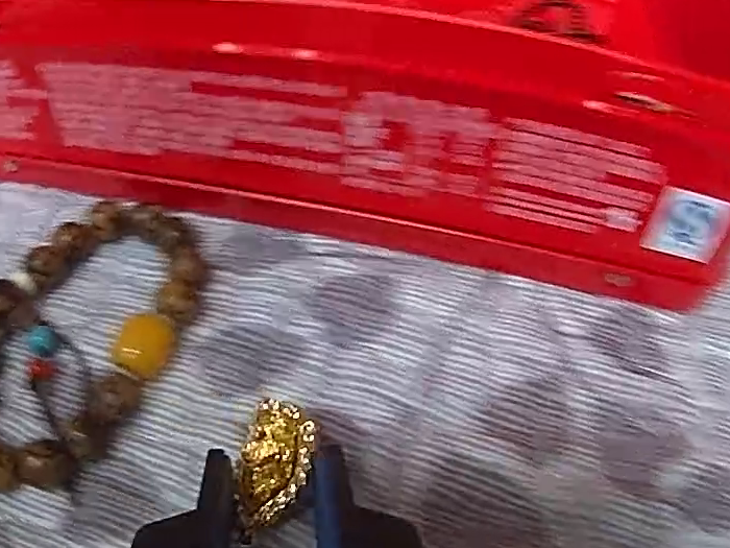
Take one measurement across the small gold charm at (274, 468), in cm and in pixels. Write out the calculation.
Real span ≈ 2.7 cm
Edges: (263, 531), (286, 402)
Apparent span = √((286 - 263)² + (531 - 402)²) = 131 px
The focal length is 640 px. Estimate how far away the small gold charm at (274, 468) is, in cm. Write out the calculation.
Depth = focal length × real span / apparent span = 640 × 2.7 / 131 = 13.2 cm
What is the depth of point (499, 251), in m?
0.151
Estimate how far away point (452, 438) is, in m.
0.131
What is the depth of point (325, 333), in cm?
15.0
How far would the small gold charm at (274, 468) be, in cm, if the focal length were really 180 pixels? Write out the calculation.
Depth = focal length × real span / apparent span = 180 × 2.7 / 131 = 3.7 cm
